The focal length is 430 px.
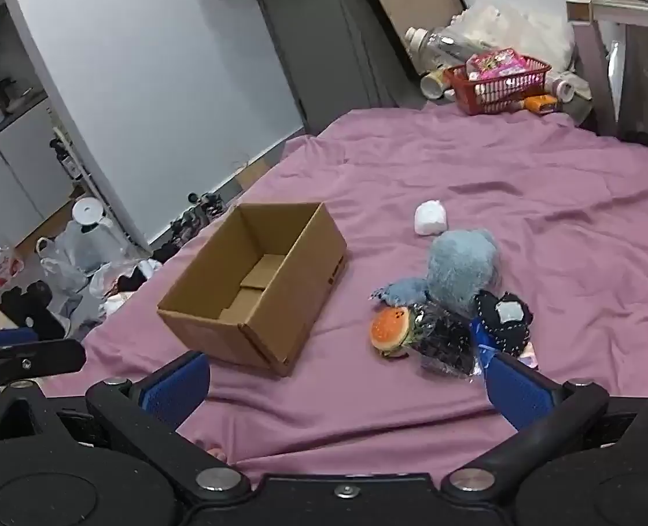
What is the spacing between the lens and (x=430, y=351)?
0.39 metres

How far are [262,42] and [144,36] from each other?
0.55 meters

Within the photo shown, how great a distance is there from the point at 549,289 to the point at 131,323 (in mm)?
601

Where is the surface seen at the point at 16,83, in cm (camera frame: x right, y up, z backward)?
(-204.2, 114.9, -212.7)

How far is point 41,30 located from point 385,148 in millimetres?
1274

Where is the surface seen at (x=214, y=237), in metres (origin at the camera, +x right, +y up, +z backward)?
(-0.150, 0.034, -0.580)

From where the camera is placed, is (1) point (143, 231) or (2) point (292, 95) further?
(2) point (292, 95)

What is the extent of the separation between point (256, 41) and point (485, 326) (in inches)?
67.36

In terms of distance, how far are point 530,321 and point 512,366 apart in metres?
0.30

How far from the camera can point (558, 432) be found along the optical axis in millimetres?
67

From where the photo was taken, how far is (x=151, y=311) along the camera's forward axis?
653 mm

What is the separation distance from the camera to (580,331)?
14.60 inches

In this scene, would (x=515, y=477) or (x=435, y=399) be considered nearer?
(x=515, y=477)

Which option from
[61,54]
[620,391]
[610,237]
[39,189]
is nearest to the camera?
[620,391]

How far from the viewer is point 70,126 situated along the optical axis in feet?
4.40

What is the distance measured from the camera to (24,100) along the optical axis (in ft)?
6.68

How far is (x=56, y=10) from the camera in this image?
3.567 ft

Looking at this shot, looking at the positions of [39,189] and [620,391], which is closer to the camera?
[620,391]

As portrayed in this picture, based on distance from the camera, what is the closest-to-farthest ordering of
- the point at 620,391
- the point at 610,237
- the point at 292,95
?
1. the point at 620,391
2. the point at 610,237
3. the point at 292,95

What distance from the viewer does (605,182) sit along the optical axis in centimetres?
50.4

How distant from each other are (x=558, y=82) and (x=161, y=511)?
94.2 centimetres

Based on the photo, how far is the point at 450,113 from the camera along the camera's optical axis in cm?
84.7

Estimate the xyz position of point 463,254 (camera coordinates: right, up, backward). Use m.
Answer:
(0.135, 0.008, -0.405)
